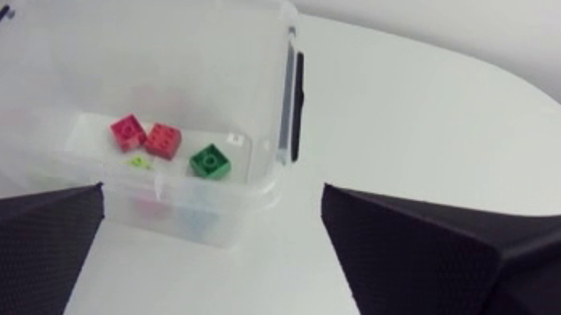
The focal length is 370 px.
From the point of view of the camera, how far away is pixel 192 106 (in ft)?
1.298

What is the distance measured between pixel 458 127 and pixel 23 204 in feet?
1.680

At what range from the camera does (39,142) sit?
344 millimetres

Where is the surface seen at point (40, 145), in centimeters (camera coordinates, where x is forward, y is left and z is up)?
(34.7, 26.6, 0.5)

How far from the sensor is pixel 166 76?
1.187 feet

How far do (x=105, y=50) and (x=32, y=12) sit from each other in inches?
3.59

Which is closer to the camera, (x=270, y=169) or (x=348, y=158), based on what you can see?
(x=270, y=169)

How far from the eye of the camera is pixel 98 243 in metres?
0.338

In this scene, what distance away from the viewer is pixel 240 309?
327 mm

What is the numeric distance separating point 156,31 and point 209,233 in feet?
0.646

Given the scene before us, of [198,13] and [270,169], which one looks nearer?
[270,169]

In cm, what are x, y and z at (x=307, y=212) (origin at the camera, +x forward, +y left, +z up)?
(38.7, -3.0, -5.9)

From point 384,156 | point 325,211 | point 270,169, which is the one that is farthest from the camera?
point 384,156

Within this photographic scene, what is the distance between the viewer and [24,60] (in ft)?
0.974

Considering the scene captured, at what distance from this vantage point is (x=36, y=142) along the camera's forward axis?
33.8 cm

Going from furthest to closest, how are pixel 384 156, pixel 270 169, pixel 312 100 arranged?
pixel 312 100 > pixel 384 156 > pixel 270 169

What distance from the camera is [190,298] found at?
32.6cm

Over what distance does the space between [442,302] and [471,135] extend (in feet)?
1.557

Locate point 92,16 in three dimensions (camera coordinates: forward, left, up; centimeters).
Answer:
(30.4, 18.2, 13.5)

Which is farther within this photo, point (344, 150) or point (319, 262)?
point (344, 150)

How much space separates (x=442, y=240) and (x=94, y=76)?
401 mm

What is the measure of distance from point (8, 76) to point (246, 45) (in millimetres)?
239

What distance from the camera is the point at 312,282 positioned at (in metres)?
0.348
